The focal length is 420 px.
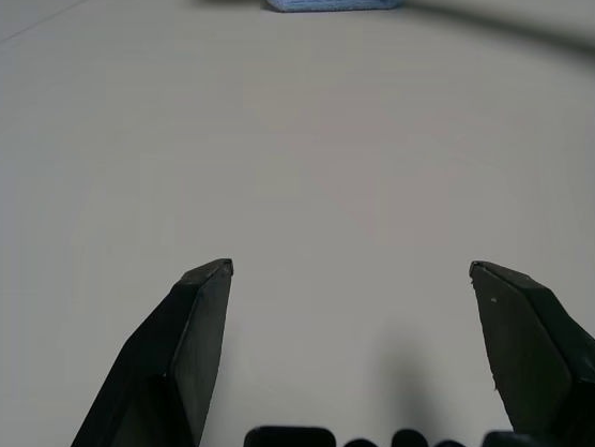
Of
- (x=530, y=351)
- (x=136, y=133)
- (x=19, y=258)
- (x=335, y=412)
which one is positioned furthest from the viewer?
(x=136, y=133)

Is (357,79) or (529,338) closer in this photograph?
(529,338)

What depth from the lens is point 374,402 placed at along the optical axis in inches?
6.07

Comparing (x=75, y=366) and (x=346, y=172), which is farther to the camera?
(x=346, y=172)

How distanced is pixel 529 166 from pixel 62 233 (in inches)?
10.56

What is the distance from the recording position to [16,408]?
6.30 inches

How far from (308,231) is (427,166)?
91 millimetres

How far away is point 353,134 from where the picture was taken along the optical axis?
276 millimetres

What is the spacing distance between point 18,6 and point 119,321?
504mm

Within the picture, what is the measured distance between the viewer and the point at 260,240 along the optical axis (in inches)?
8.29

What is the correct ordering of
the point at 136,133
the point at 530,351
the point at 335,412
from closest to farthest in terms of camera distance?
the point at 530,351 < the point at 335,412 < the point at 136,133

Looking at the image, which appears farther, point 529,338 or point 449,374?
point 449,374

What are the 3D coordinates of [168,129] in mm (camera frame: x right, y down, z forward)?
(-89, -65, 297)

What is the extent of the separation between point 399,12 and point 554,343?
1.469ft

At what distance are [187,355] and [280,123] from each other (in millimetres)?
226

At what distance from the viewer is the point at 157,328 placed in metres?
0.09

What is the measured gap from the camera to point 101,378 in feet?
0.55

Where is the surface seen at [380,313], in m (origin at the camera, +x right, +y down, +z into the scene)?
(0.036, 0.039, 0.181)

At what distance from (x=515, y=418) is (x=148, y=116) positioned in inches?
11.70

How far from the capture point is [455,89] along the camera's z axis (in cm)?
32.0

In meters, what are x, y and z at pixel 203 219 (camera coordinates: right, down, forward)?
(-0.049, -0.002, 0.225)

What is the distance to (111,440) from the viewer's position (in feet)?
0.21

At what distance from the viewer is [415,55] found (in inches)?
14.35
